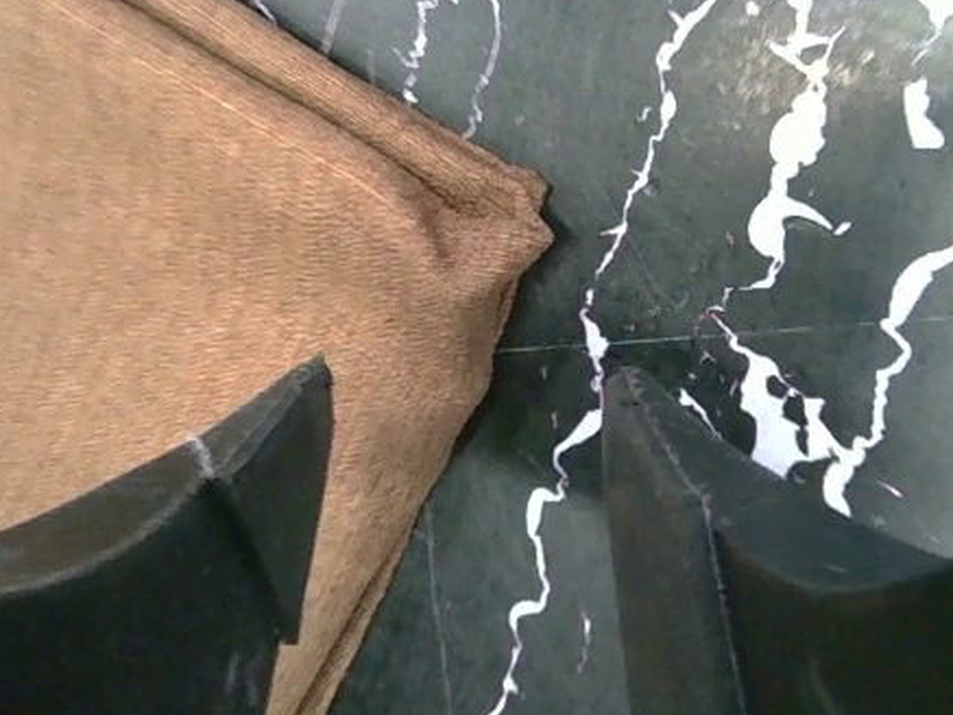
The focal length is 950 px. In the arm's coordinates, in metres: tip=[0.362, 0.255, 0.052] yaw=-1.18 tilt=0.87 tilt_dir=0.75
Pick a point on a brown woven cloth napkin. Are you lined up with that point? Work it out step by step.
Brown woven cloth napkin: pixel (42, 201)
Where the gripper would land if lowered vertically: (538, 354)
Offset right in the picture ~ -0.114 m
Offset up in the picture ~ 0.030 m
Picture right, in the arm's axes = (cos(yaw), sin(yaw)) = (cos(-1.18), sin(-1.18)) = (0.381, -0.925)
Picture up, in the arm's axes = (-sin(yaw), cos(yaw)) = (0.925, 0.381)
Move = offset right * picture right + offset up * picture up = -0.114 * (0.381, -0.925) + 0.030 * (0.925, 0.381) = (-0.016, 0.117) m
Goal = tip + move = (0.362, 0.255) + (-0.016, 0.117) = (0.346, 0.372) m
Distance to move = sqrt((-0.016)**2 + 0.117**2) = 0.118 m
Lined up (within 0.02 m)? 0.118 >= 0.02, so no
